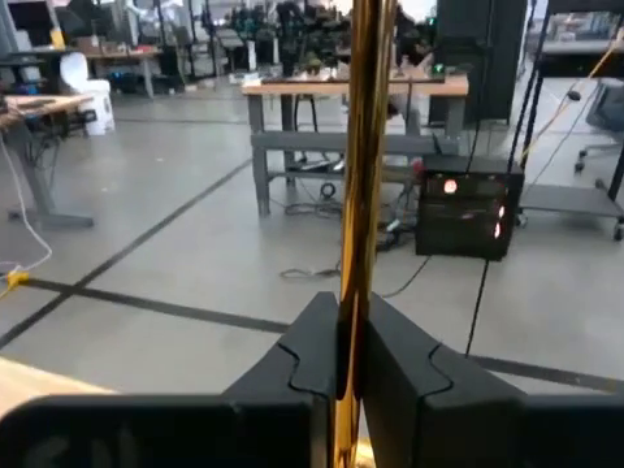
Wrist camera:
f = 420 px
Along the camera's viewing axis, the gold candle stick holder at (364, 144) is 0.2 feet out.
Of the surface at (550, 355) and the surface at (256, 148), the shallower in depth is the surface at (550, 355).
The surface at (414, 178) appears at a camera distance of 7.9 feet.
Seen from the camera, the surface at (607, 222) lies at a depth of 8.4 feet.
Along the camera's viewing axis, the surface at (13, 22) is 14.7 feet out.
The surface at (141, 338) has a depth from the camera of 5.7 feet.
